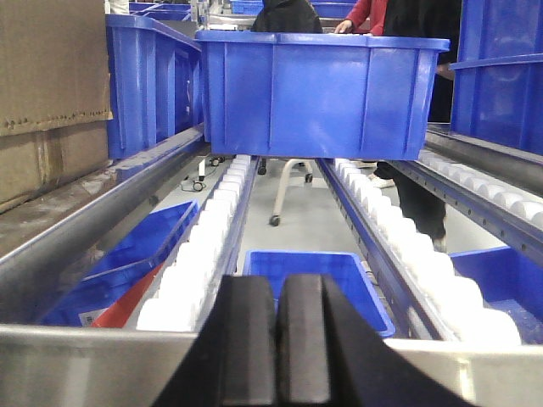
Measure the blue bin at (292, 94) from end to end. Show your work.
Actual size ≈ 32.4 cm
Opposite edges: (203, 92), (430, 99)
Size in pixels = √((430 − 203)² + (99 − 92)²) = 227 px
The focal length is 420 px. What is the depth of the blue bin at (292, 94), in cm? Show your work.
Distance from the camera = focal length × actual size / size in pixels = 420 × 32.4 / 227 = 59.9 cm
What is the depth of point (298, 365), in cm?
7.9
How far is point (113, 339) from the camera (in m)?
0.159
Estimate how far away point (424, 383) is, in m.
0.067
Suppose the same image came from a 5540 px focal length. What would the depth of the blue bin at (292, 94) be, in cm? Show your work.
Distance from the camera = focal length × actual size / size in pixels = 5540 × 32.4 / 227 = 790.7 cm
